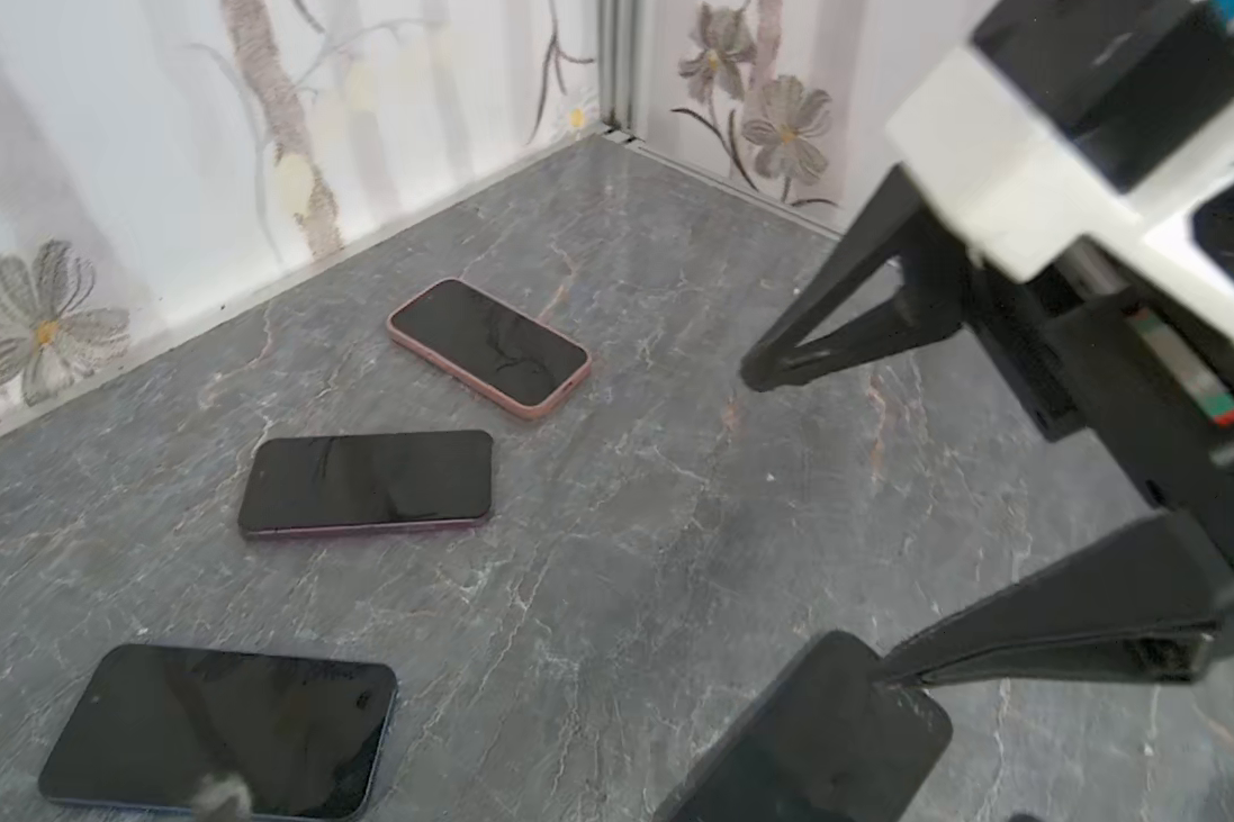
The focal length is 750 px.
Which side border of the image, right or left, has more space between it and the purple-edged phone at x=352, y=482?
right

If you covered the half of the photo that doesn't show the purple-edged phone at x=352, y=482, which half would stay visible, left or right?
left

